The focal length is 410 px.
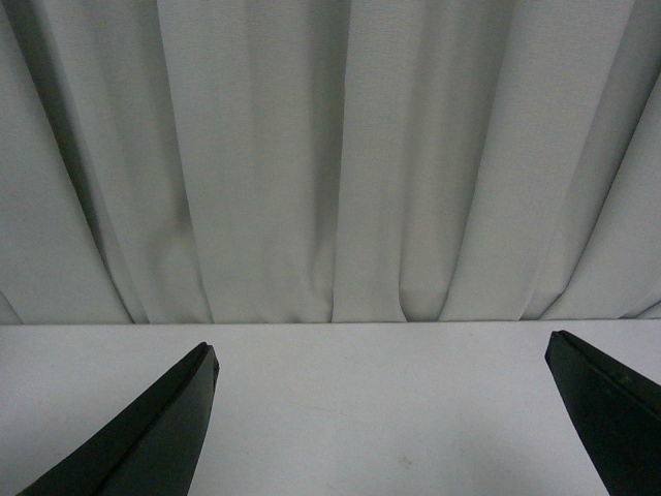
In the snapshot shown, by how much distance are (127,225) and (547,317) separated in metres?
0.478

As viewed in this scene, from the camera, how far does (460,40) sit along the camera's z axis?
1.017ft

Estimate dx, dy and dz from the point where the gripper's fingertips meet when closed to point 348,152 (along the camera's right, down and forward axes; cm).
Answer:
(0.7, -10.6, 24.0)

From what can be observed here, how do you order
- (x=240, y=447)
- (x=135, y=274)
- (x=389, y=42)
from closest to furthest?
(x=389, y=42), (x=240, y=447), (x=135, y=274)

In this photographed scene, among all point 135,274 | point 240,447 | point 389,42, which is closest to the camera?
point 389,42

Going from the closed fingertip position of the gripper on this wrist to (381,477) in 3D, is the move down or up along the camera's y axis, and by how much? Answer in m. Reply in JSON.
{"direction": "down", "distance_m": 0.164}

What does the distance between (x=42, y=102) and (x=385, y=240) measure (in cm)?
33.3

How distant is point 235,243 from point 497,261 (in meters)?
0.263

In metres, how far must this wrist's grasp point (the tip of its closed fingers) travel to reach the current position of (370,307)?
0.375

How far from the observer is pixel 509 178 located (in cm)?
35.1

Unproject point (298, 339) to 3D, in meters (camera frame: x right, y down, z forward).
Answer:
(-0.037, 0.100, 0.477)

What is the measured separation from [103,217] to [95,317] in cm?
14.7

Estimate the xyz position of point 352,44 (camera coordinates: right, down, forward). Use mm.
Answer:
(16, -148, 292)

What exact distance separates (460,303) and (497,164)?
0.180m

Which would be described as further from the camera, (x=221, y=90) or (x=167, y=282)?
(x=167, y=282)

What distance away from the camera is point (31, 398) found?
0.411 metres

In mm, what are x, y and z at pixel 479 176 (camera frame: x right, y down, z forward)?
(129, -66, 354)

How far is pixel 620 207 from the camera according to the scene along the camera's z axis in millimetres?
377

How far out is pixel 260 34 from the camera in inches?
11.83

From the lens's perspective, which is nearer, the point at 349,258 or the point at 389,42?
the point at 389,42

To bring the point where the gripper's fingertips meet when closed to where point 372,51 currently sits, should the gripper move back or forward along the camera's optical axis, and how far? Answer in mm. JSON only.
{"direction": "forward", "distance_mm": 194}

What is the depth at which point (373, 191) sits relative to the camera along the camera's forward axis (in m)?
0.365

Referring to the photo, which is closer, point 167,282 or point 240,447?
point 240,447

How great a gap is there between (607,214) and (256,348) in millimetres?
383

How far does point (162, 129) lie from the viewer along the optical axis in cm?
35.6

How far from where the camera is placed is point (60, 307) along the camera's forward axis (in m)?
0.481

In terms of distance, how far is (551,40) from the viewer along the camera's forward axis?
28.9 cm
